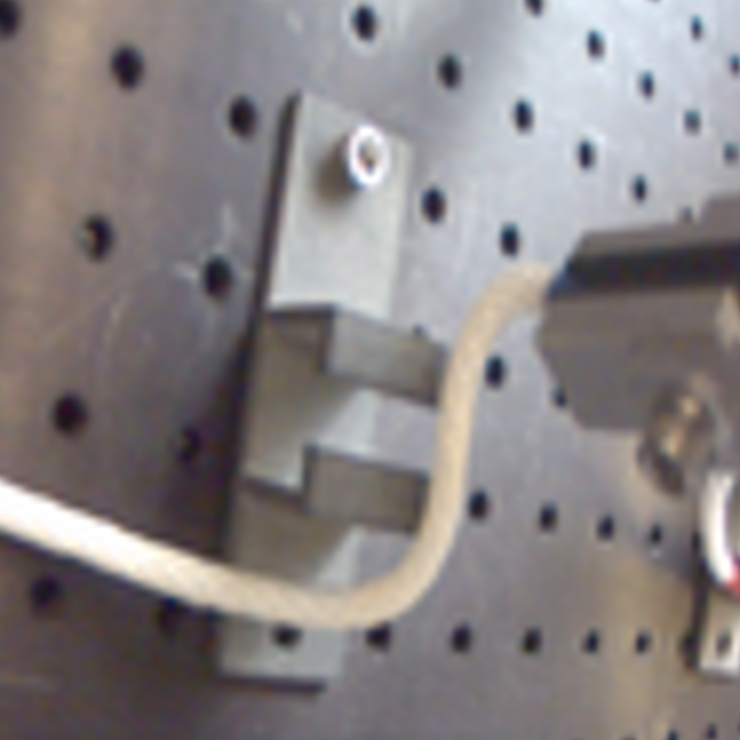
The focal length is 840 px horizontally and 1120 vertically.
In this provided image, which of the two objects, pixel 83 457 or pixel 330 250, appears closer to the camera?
pixel 83 457

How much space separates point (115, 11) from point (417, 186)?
72 mm

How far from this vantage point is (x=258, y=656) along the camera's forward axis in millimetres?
158

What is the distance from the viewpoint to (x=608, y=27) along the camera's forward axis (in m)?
0.219

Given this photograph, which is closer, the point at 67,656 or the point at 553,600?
the point at 67,656

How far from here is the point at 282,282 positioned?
6.26 inches

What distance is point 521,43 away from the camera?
20.0cm

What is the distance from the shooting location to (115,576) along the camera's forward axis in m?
0.146

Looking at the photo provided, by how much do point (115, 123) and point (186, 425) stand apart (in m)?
0.044

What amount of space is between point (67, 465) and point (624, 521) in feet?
0.503

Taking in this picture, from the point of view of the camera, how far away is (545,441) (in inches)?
8.18

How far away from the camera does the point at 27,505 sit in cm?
13.0

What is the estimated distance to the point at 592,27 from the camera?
0.215 meters

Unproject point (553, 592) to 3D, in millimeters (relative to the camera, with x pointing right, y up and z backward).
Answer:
(47, -44, -211)

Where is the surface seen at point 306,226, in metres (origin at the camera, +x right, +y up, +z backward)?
(-0.012, 0.021, -0.162)

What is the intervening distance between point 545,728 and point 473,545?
0.049m

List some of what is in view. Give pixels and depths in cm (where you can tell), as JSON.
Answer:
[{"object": "clip", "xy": [330, 409], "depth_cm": 16.4}, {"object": "cable", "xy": [123, 545]}]

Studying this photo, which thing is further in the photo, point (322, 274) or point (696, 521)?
point (696, 521)
